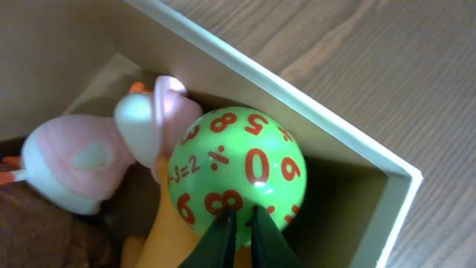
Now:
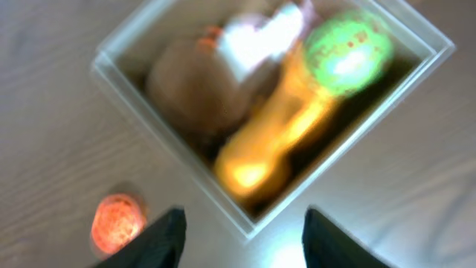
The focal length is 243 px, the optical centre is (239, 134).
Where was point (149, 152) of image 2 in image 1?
out of view
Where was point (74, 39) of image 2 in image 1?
out of view
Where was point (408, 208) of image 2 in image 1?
out of view
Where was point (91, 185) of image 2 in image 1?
out of view
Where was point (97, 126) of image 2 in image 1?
out of view
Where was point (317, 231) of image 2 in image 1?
on the gripper
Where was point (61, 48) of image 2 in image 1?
out of view
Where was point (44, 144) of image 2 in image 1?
out of view
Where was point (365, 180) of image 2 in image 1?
out of view
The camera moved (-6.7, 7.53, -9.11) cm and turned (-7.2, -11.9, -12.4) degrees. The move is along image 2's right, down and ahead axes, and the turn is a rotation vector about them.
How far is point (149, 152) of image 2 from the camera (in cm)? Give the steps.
In image 1: out of view, so can't triangulate
Depth by eye ≈ 28.3 cm
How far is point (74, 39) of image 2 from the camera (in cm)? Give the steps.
In image 1: out of view, so can't triangulate
Depth by eye ≈ 30.8 cm
